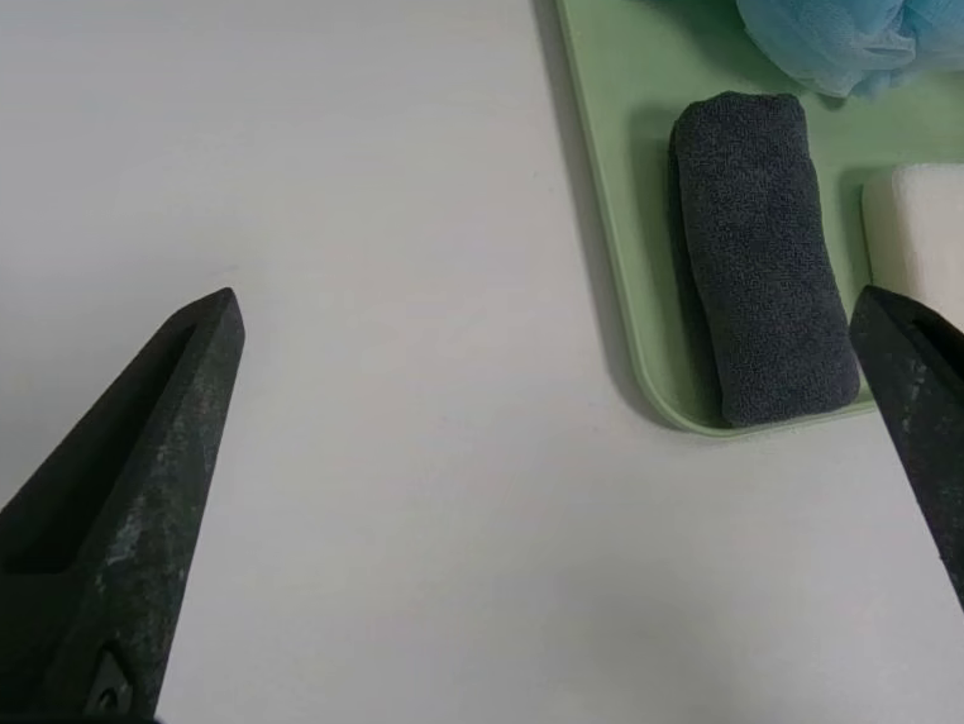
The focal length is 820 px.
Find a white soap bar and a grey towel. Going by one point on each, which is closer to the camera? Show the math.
White soap bar: at (939, 208), depth: about 34.1 cm
Grey towel: at (748, 182), depth: about 30.6 cm
Depths: 30.6 < 34.1
Closer: grey towel
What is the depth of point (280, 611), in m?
0.285
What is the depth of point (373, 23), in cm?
33.0
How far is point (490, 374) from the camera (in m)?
0.316
